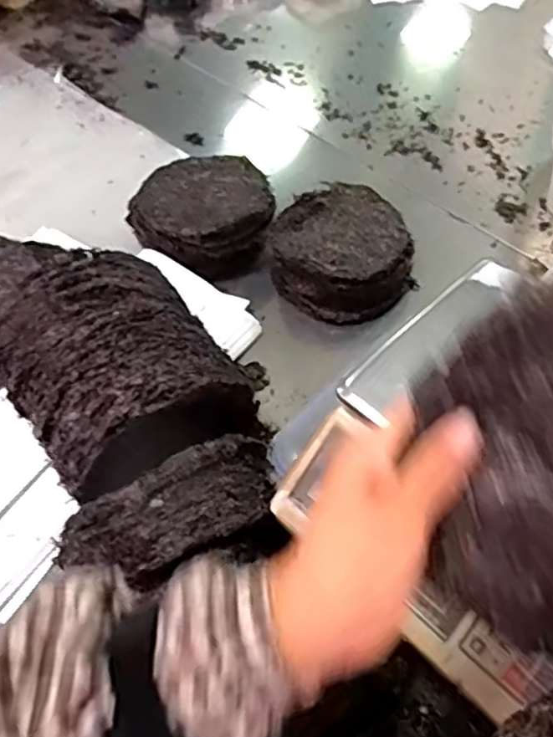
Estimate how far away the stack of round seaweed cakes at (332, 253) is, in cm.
97.9
